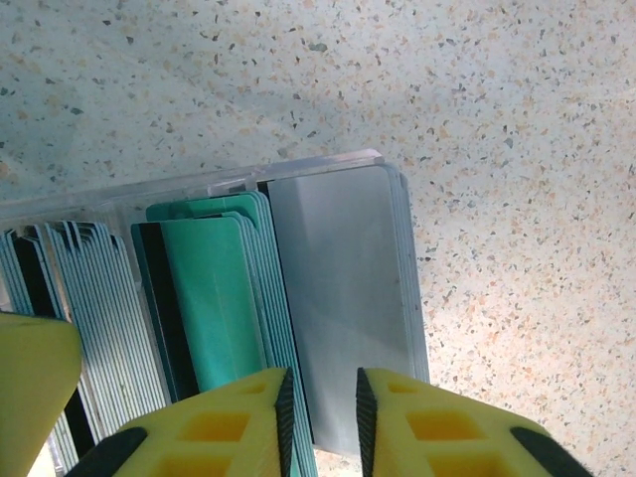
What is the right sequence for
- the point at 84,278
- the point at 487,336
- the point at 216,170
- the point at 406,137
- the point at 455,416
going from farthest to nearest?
the point at 487,336
the point at 406,137
the point at 216,170
the point at 84,278
the point at 455,416

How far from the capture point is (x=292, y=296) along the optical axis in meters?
0.10

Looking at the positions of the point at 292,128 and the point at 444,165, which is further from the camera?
the point at 444,165

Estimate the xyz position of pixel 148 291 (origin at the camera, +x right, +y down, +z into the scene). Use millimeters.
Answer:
(-45, 13, 102)

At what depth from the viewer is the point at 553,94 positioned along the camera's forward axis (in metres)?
0.19

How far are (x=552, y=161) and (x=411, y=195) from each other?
3.20 inches

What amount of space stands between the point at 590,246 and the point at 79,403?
0.24 meters

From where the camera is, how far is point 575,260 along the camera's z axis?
0.21 metres

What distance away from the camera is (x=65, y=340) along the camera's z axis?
0.272 ft

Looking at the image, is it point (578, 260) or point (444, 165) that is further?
point (578, 260)

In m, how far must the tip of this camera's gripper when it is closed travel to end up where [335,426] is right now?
0.02

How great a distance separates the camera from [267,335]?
0.318ft

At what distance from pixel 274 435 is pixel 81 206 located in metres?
0.12

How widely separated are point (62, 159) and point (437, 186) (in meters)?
0.15

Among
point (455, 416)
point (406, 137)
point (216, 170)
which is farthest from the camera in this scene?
point (406, 137)

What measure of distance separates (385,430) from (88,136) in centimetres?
13.6

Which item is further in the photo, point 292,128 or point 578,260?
point 578,260

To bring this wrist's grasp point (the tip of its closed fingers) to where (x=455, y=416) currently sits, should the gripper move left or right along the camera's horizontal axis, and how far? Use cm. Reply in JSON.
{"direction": "right", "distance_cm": 2.2}

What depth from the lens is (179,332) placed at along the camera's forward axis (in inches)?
4.33

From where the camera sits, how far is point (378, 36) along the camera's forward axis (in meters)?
0.16

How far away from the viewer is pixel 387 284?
101 mm

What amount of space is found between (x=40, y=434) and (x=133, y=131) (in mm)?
102

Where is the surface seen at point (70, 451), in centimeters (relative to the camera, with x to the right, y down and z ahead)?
(-6.3, 5.3, 9.7)

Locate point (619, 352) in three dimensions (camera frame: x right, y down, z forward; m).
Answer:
(0.178, 0.065, 0.228)

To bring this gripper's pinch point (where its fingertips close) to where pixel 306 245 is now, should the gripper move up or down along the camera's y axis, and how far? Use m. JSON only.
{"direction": "up", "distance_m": 0.034}

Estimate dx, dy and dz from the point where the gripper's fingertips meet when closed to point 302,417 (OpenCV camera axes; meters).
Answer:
(-0.006, 0.012, 0.011)

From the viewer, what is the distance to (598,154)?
0.20 metres
